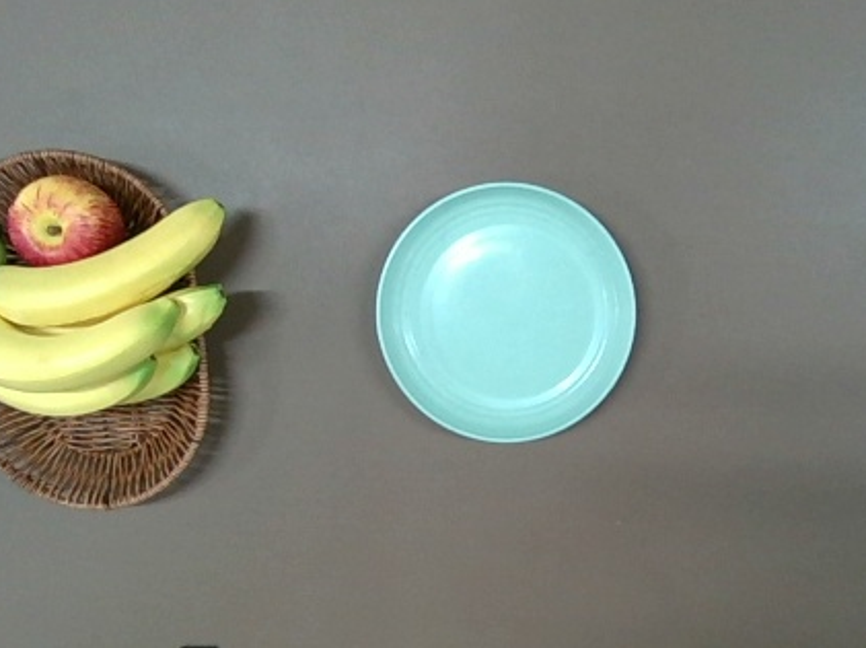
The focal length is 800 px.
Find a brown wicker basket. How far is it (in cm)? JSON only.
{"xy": [89, 461], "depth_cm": 65.7}
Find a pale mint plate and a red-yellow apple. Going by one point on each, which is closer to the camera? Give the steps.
Pale mint plate: pixel (504, 313), depth ~ 63.1 cm
Red-yellow apple: pixel (64, 221), depth ~ 56.1 cm
Depths: 56.1 < 63.1
Closer: red-yellow apple
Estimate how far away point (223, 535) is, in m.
0.68
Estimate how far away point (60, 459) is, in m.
0.65
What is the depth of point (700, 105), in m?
0.60
